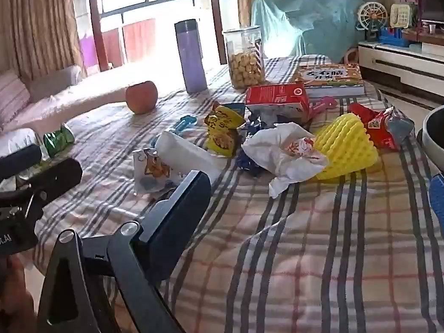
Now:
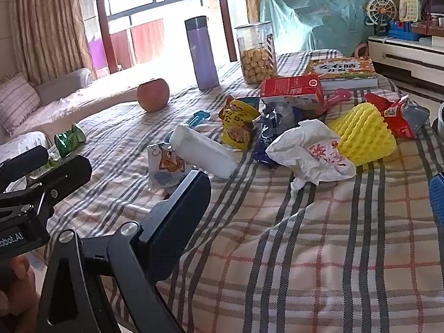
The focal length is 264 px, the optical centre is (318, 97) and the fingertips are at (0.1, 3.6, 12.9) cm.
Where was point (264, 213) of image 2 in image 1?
[246, 221]
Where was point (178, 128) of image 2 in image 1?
[164, 134]
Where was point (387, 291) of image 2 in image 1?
[365, 302]
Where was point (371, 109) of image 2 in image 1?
[354, 120]
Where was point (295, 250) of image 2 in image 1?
[275, 258]
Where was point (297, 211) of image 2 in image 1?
[279, 220]
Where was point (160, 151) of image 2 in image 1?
[146, 156]
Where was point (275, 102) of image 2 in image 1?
[260, 110]
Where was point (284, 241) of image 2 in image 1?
[265, 250]
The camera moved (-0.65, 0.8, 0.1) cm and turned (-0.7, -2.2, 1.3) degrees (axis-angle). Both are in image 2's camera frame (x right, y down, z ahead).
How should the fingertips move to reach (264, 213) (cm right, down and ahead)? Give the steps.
In image 1: (246, 221)
Lens distortion: too large to triangulate
Estimated depth ≈ 24.1 cm
Right of the camera ≈ -5.4 cm
Down from the camera ≈ 11.6 cm
Offset = (right, down, depth) − fingertips = (-5.4, 11.6, 24.1) − (0.1, 3.6, 12.9) = (-5.5, 8.0, 11.2) cm
Is that point where the fingertips would close? no
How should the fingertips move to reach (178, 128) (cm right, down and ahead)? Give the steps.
In image 1: (164, 134)
Lens distortion: too large to triangulate
Estimated depth ≈ 27.9 cm
Right of the camera ≈ -16.5 cm
Down from the camera ≈ 3.6 cm
Offset = (right, down, depth) − fingertips = (-16.5, 3.6, 27.9) − (0.1, 3.6, 12.9) = (-16.6, 0.0, 15.0) cm
Is that point where the fingertips would close? no
